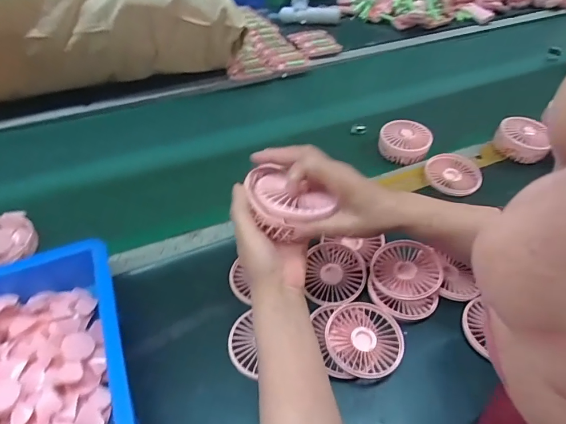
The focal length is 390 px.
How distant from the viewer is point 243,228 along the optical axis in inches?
15.22

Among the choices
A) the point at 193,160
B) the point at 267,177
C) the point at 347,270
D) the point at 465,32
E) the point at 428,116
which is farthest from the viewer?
the point at 465,32

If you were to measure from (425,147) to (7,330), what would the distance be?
0.647m

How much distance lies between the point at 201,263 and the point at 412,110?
0.568 meters

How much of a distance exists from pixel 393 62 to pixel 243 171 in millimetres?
485

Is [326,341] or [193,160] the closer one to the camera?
[326,341]

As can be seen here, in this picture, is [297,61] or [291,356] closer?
[291,356]

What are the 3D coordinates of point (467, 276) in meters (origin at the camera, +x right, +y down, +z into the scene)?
(0.245, 0.085, 0.517)

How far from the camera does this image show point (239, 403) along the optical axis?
0.442 meters

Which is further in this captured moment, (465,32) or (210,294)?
(465,32)

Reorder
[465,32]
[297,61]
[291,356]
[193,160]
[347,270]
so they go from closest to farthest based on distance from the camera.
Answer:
[291,356] < [347,270] < [193,160] < [297,61] < [465,32]

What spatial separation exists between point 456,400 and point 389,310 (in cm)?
11.8

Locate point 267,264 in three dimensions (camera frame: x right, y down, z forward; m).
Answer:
(-0.015, 0.051, 0.376)

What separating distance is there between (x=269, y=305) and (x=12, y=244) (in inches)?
16.95

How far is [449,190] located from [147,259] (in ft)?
1.560

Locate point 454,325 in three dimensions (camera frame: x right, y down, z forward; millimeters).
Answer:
(213, 140, 483)

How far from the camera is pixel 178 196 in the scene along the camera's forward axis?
71.0cm

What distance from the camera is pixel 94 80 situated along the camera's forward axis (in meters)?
0.849

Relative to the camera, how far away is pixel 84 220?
0.668 metres

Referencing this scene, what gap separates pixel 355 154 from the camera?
2.419 ft

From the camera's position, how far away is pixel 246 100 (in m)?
0.856

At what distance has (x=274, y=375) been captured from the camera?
344mm

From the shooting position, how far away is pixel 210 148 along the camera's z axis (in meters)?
0.736
